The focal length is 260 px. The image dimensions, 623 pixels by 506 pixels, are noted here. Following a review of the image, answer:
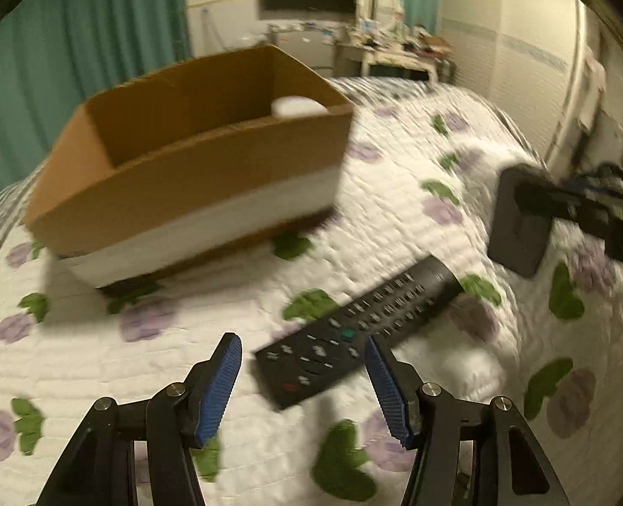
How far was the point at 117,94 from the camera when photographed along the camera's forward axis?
180mm

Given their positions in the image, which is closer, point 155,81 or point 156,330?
point 156,330

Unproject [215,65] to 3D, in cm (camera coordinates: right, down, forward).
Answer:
(-10.0, -20.5, 21.6)

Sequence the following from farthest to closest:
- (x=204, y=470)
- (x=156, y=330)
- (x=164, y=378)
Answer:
(x=156, y=330), (x=164, y=378), (x=204, y=470)

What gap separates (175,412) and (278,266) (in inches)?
5.89

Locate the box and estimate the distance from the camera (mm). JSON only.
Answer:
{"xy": [183, 185], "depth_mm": 125}

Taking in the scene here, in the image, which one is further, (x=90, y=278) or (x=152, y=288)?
(x=152, y=288)

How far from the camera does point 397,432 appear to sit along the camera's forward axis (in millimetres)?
67

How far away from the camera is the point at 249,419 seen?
12.7 centimetres

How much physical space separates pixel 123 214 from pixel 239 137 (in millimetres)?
76

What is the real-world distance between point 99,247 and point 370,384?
187 millimetres

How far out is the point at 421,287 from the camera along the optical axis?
0.167 m

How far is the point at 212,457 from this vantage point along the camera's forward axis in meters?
0.106

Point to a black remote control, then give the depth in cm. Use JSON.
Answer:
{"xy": [354, 329], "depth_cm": 15.6}

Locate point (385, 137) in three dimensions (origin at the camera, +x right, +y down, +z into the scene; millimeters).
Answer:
(95, -149, 305)

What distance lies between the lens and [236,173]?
138 mm

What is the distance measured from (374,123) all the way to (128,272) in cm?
32.7

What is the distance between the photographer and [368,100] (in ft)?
1.122

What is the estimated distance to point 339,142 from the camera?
155 mm
